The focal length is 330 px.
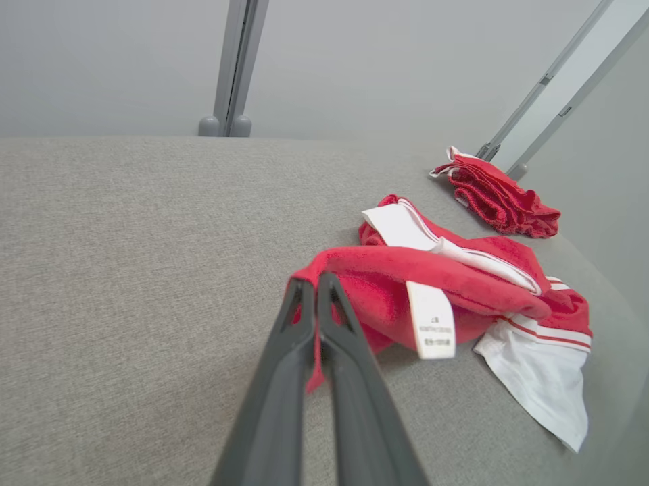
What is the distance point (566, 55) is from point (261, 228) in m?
1.19

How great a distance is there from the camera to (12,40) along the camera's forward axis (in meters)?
0.41

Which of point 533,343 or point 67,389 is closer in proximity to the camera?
point 67,389

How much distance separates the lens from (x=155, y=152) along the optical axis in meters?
0.33

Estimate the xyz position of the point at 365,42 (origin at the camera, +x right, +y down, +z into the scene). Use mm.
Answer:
(85, -416, 685)

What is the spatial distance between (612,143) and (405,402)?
108.4cm

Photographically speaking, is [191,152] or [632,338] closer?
[191,152]

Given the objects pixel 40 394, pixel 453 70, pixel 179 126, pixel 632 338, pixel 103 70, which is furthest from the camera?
pixel 453 70

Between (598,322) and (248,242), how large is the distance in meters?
0.44

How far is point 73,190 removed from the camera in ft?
0.84

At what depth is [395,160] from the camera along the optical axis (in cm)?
50.3

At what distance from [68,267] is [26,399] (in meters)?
0.08

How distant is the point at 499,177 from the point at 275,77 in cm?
45.8

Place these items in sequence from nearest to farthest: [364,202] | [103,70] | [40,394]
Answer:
1. [40,394]
2. [364,202]
3. [103,70]

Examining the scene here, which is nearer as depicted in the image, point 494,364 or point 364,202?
point 494,364

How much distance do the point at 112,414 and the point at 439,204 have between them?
402 mm

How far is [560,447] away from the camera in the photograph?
10.81 inches

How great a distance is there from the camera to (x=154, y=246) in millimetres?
243

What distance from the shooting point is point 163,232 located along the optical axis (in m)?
0.25

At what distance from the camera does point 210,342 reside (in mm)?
210

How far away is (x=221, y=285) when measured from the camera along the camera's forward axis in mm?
239

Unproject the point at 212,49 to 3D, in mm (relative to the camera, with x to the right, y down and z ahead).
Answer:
(-188, -326, 552)

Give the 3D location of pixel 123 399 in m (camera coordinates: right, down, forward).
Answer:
(-0.105, 0.082, 0.174)
